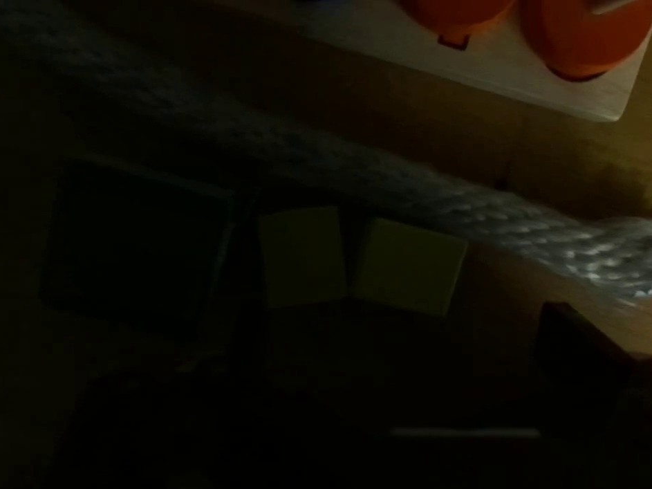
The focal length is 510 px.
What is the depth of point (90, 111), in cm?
16.5
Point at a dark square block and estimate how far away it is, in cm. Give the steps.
Pixel: (137, 245)
Opposite edges: (51, 227), (223, 264)
Apparent span = sqrt((223 - 51)**2 + (264 - 227)**2) = 176 px
Real span ~ 4.1 cm
Distance from the camera = focal length * real span / apparent span = 510 * 4.1 / 176 = 11.9 cm
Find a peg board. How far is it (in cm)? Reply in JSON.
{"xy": [597, 104], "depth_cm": 16.3}
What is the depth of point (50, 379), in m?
0.181
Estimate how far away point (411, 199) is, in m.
0.163
